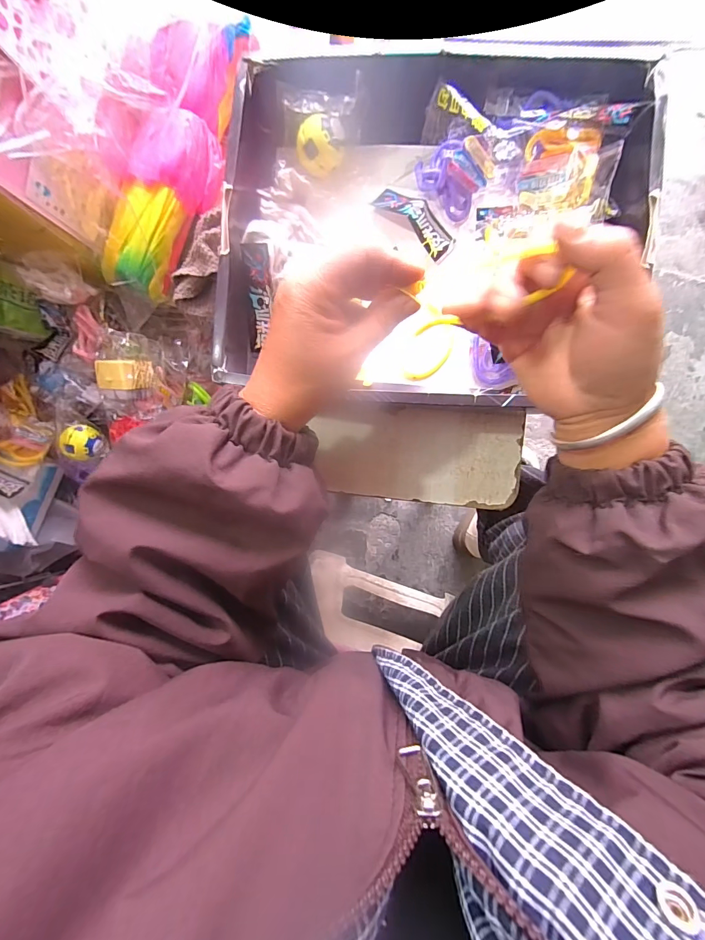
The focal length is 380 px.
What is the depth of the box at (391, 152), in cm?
33.9
